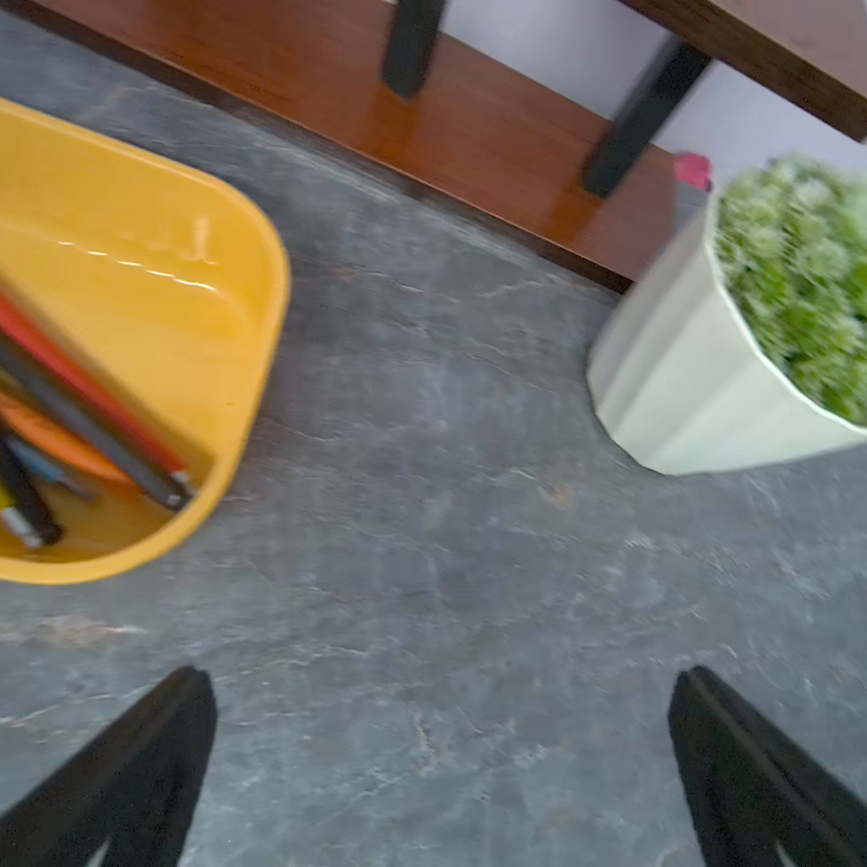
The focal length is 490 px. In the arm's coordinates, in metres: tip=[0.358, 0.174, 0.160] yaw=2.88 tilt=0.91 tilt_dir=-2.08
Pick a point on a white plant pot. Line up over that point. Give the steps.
White plant pot: pixel (696, 402)
Spot straight below the gripper: (340, 671)
Error right in the picture ~ 0.153 m
Error up in the picture ~ 0.113 m
Picture right, in the arm's axes = (cos(yaw), sin(yaw)) = (cos(2.88), sin(2.88)) = (-0.966, 0.259)
Picture up, in the arm's axes = (-sin(yaw), cos(yaw)) = (-0.259, -0.966)
Move = error right * picture right + error up * picture up = 0.153 * (-0.966, 0.259) + 0.113 * (-0.259, -0.966) = (-0.177, -0.070) m
New position = tip + move = (0.358, 0.174) + (-0.177, -0.070) = (0.181, 0.104) m
Distance to move = sqrt((-0.177)**2 + (-0.070)**2) = 0.190 m
Lined up before the move (within 0.02 m)? 0.190 >= 0.02, so no
